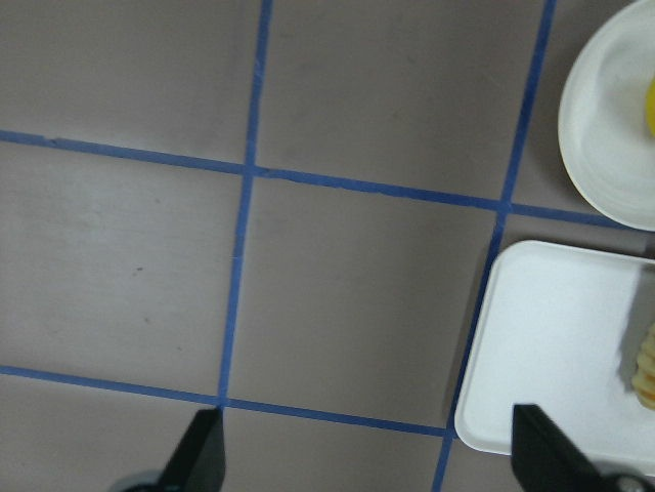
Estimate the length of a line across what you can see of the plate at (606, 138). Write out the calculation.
Actual size ~ 15.7 cm
Edges: (606, 23), (606, 215)
Apparent size = 215 - 23 = 192 px
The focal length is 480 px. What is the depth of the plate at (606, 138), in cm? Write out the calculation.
Distance from the camera = focal length * actual size / apparent size = 480 * 15.7 / 192 = 39.2 cm
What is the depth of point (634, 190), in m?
0.427
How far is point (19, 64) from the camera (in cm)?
42.1
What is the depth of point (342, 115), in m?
0.424
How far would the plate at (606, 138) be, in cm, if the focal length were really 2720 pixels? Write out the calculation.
Distance from the camera = focal length * actual size / apparent size = 2720 * 15.7 / 192 = 222.4 cm
